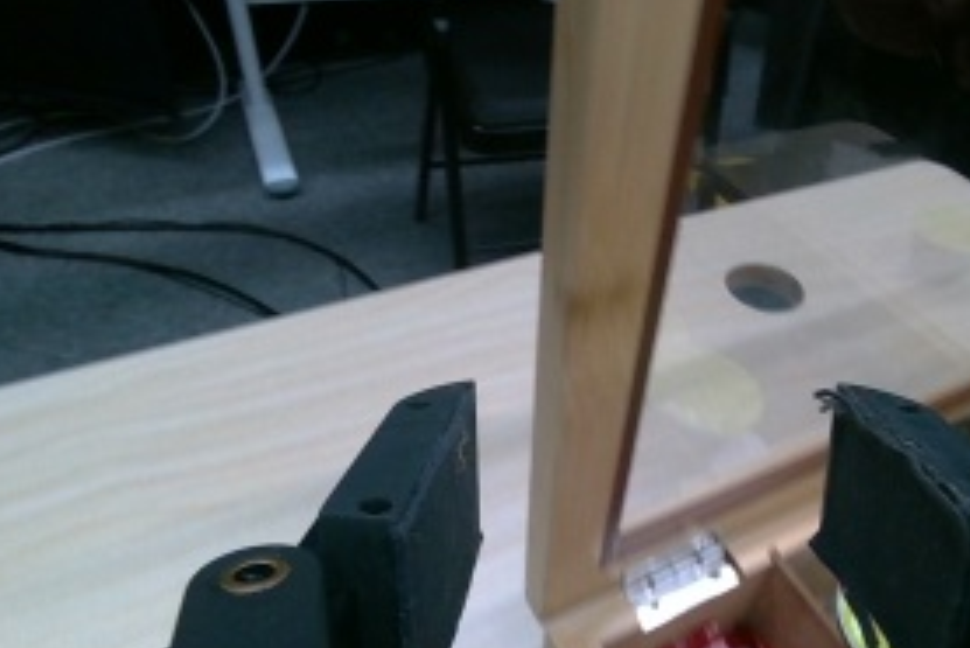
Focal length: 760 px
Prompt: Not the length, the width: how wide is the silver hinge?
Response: about 1.7 centimetres

